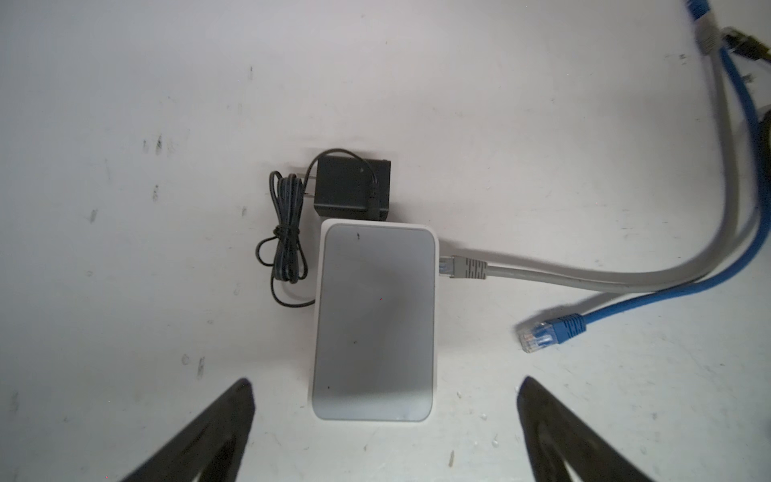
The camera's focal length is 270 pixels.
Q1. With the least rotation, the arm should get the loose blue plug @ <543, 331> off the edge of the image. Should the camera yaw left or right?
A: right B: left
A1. B

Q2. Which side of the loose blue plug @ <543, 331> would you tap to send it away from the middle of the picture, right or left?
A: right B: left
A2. B

